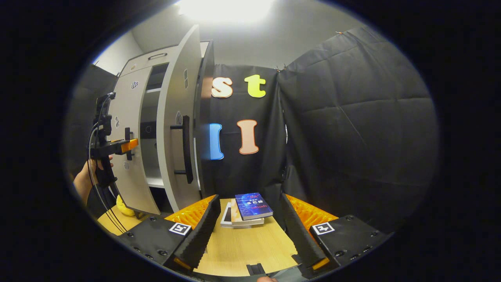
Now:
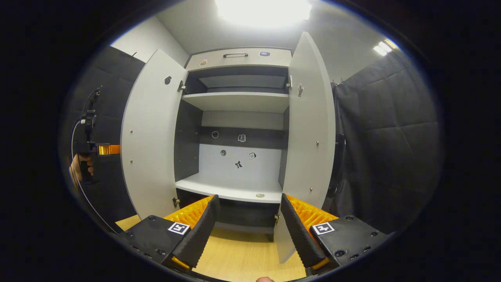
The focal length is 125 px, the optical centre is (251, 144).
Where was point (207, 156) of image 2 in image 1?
hidden
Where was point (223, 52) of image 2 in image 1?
[149, 54]
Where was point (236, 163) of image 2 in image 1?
hidden
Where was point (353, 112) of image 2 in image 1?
[291, 96]
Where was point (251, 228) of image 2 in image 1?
hidden
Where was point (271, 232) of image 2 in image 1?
hidden
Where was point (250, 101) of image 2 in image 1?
hidden
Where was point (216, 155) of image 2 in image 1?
hidden
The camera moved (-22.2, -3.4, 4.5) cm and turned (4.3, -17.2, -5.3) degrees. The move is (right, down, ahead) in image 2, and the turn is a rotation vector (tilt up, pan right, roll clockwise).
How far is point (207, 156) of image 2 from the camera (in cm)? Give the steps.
Match in image 1: hidden, so can't triangulate
Estimated depth ≈ 75.7 cm
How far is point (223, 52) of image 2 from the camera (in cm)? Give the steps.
Match in image 1: (149, 54)
Lens distortion: too large to triangulate
Estimated depth ≈ 45.7 cm
